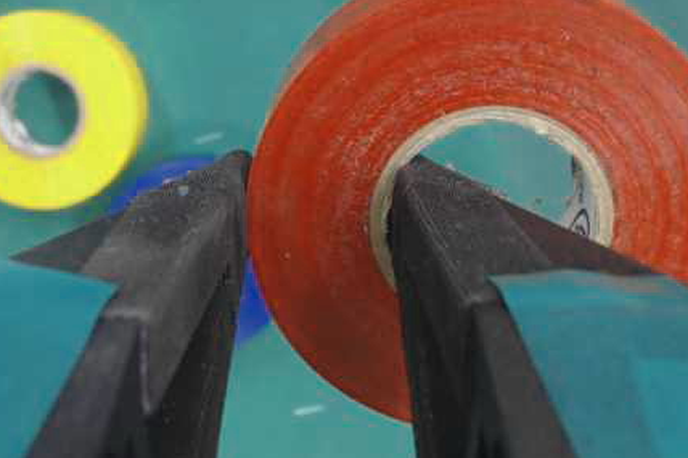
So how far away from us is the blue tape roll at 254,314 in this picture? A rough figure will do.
It's roughly 393mm from the lens.
